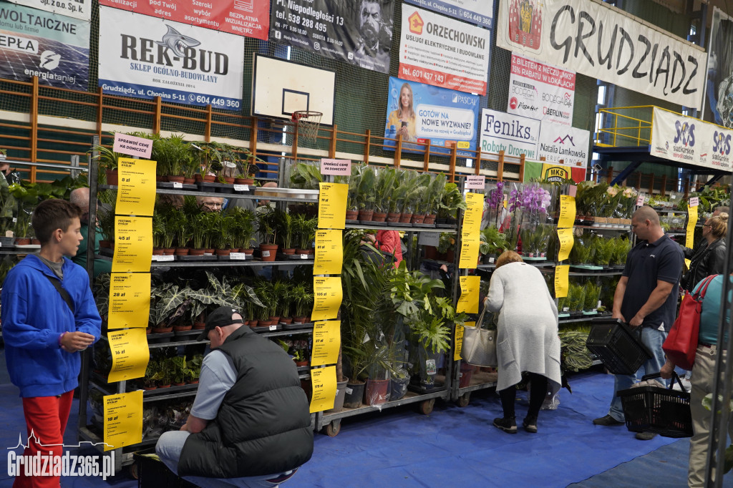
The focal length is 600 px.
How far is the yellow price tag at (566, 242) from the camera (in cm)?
569.1
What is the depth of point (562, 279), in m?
5.730
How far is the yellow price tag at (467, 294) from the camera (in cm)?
502.7
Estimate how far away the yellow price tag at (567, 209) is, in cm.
565.6
